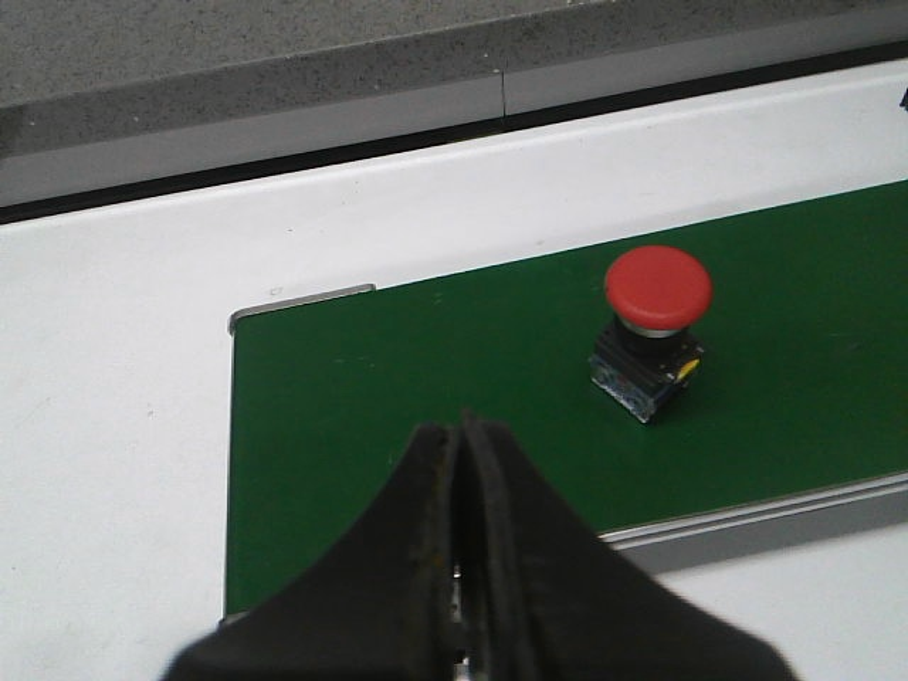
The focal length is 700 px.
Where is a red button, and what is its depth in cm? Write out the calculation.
Pixel: (657, 284)
Endpoints: (606, 288), (711, 288)
Apparent size = 711 - 606 = 105 px
Real size ~ 3.6 cm
Depth = focal length * real size / apparent size = 700 * 3.6 / 105 = 24.0 cm
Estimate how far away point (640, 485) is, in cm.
29.3
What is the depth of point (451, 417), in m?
0.32
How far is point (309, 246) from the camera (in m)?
0.49
